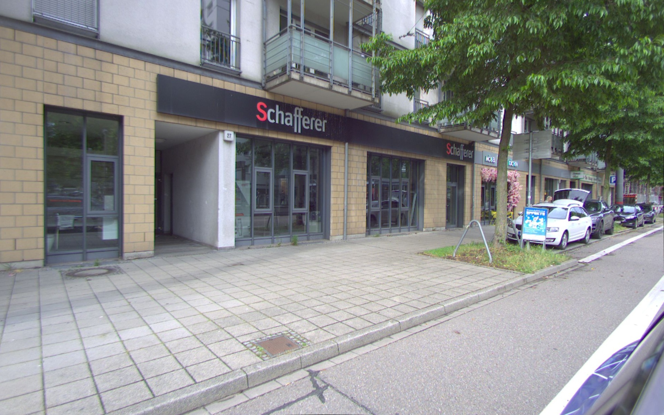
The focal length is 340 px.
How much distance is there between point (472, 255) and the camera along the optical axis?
882cm

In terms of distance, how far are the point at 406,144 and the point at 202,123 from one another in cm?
788

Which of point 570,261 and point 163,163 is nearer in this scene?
point 570,261

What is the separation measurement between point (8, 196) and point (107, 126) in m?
2.98

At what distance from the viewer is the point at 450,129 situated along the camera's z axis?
14.7m

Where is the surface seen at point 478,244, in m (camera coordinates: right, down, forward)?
(4.40, 1.16, 10.00)

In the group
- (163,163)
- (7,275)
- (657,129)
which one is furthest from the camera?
(657,129)

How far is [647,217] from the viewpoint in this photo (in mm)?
22475

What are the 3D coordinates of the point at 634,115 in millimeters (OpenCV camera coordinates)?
(15783, -4377, 17673)

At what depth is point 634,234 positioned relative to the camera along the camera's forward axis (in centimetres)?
1619

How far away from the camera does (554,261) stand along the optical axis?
828 centimetres

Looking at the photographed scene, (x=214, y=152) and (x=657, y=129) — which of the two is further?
(x=657, y=129)

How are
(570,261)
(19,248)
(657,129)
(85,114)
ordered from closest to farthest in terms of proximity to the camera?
(19,248) → (85,114) → (570,261) → (657,129)

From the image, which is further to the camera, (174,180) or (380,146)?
(380,146)

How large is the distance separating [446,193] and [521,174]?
26.6 feet

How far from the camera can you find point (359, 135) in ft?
38.3

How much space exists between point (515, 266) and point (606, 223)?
10.8 meters

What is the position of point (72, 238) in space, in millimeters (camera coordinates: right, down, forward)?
(-6365, 832, 8571)

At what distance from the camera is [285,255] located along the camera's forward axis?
8.26 m

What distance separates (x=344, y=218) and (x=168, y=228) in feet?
21.4

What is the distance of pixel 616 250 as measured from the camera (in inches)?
433

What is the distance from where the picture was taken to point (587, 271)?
7.68 metres

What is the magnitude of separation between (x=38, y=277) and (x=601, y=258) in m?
13.1
